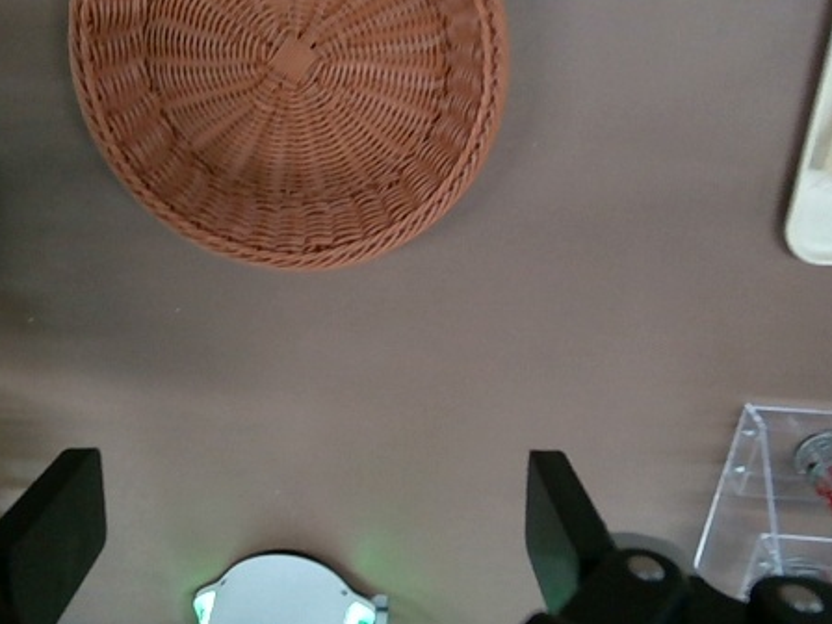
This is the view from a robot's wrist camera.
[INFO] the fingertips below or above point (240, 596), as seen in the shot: above
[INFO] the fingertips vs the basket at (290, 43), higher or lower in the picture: lower
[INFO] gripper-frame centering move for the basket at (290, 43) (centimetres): left 4 / up 12
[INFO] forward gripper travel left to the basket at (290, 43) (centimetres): 37
